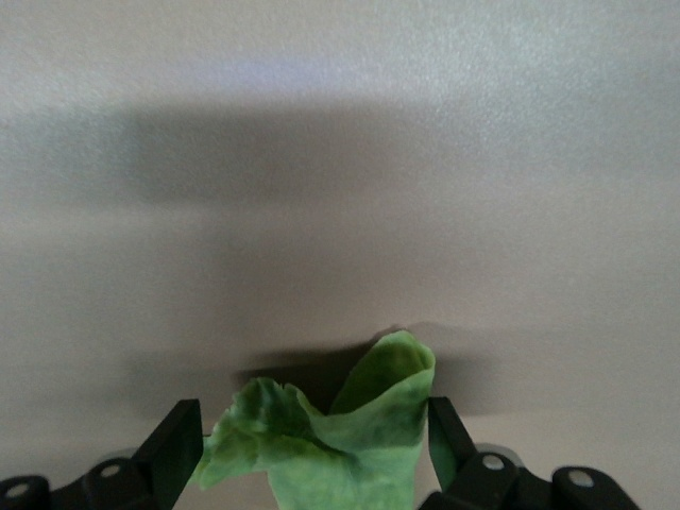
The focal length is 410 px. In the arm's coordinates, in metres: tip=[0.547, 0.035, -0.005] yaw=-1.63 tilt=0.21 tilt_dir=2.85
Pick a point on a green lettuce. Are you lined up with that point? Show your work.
Green lettuce: at (335, 440)
Going straight down, the gripper lands at: (315, 406)
Gap right in the image ≈ 0.010 m
Gap up in the image ≈ 0.009 m, ignoring height (the point only appears below the landing spot because of the viewpoint)
Image right, in the arm's axes = (cos(yaw), sin(yaw)) = (cos(-1.63), sin(-1.63)) = (-0.059, -0.998)
Image up, in the arm's axes = (-sin(yaw), cos(yaw)) = (0.998, -0.059)
Move = gap right · image right + gap up · image up = 0.010 · (-0.059, -0.998) + 0.009 · (0.998, -0.059) = (0.008, -0.011) m
New position = tip + move = (0.547, 0.035) + (0.008, -0.011) = (0.555, 0.024) m
Distance to move = √(0.008² + (-0.011)²) = 0.014 m
Lined up (within 0.02 m)? 0.014 < 0.02, so yes
